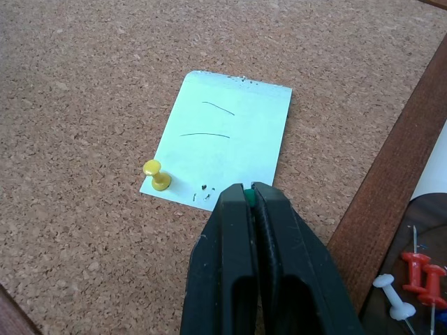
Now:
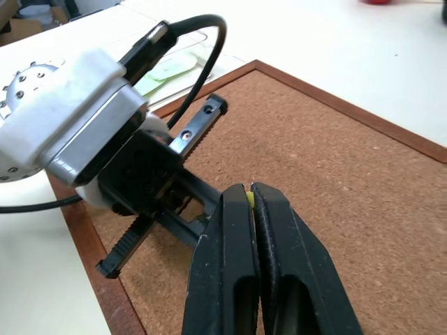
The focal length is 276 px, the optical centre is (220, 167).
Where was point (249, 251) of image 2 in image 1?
on the gripper
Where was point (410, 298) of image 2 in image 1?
[234, 60]
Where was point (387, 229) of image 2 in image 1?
[220, 11]
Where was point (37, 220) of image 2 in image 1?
out of view
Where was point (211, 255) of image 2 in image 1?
on the gripper
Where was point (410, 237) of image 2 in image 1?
[243, 14]
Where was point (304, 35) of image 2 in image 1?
out of view
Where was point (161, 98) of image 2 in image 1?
out of view
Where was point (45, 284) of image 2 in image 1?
out of view
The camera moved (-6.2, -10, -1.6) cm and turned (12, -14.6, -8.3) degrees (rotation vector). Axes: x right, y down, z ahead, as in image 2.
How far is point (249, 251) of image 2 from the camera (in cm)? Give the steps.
Same point in image 1: it moves with the camera, so can't triangulate
Estimated depth ≈ 6.3 cm
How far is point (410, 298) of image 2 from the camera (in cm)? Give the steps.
Same point in image 1: (234, 60)
Lens distortion: small
Without the rotation = (234, 60) rotated by (-12, 14.6, 8.3) degrees = (316, 127)
Disparity in y = 127 - 298 = -171 px
Pixels from centre = 127 - 167 = -40 px
Depth = (focal length · move down - pixels from centre · move ahead) / disparity = (276 · (-10) - (-40) · (-1.6)) / (-171) = (-2760 - 64) / (-171) = -2824 / (-171) = 16.5 cm
